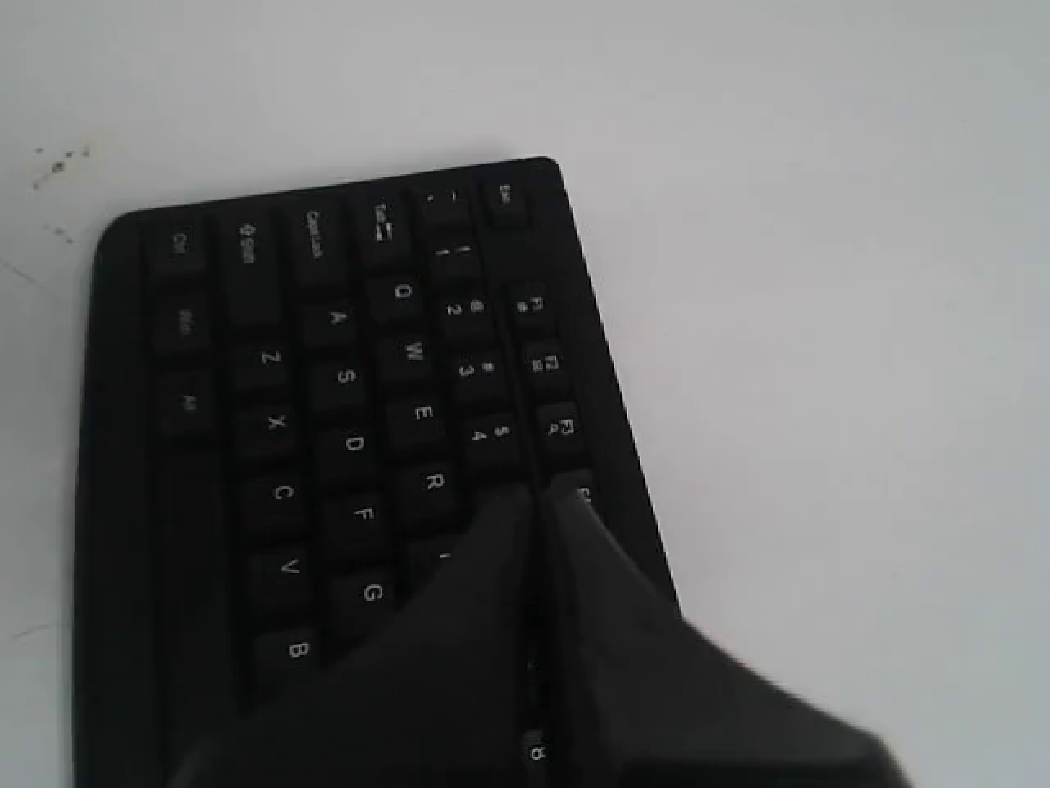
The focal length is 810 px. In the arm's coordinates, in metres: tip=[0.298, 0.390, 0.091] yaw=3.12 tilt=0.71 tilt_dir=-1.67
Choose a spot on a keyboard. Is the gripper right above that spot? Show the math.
Keyboard: pixel (330, 365)
Going straight down, the gripper lands at: (491, 619)
Gap right in the picture ≈ -0.047 m
Gap up in the picture ≈ 0.065 m
Picture right, in the arm's axes = (cos(yaw), sin(yaw)) = (cos(3.12), sin(3.12)) = (-1.000, 0.022)
Picture up, in the arm's axes = (-sin(yaw), cos(yaw)) = (-0.022, -1.000)
Move = gap right * picture right + gap up * picture up = -0.047 * (-1.000, 0.022) + 0.065 * (-0.022, -1.000) = (0.046, -0.066) m
Target = tip + move = (0.298, 0.390) + (0.046, -0.066) = (0.344, 0.324) m
Length of the move = sqrt(0.046^2 + (-0.066)^2) = 0.080 m
Lined up (within 0.02 m)? 0.080 >= 0.02, so no
